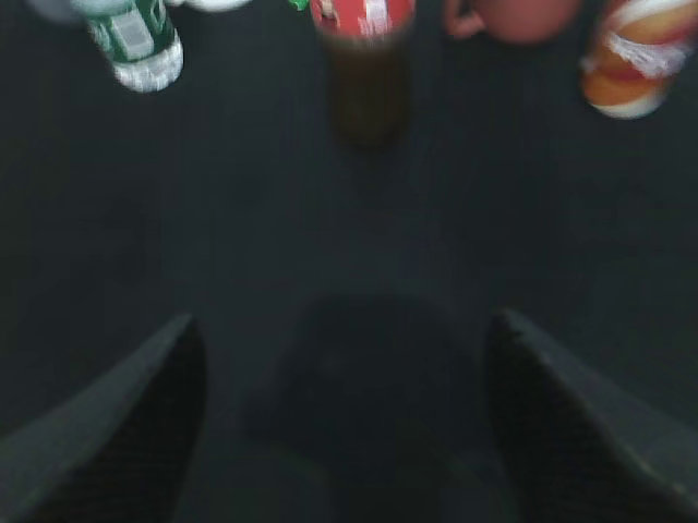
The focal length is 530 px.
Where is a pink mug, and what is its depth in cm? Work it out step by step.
Pixel: (513, 21)
Edges: (444, 21), (569, 21)
Size in the image = 569 − 444 = 125 px
True size ≈ 9.3 cm
Distance from the camera = focal length × true size / size in the image = 530 × 9.3 / 125 = 39.4 cm
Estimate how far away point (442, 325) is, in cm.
32.3
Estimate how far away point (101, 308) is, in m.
0.350
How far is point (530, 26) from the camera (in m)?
0.394
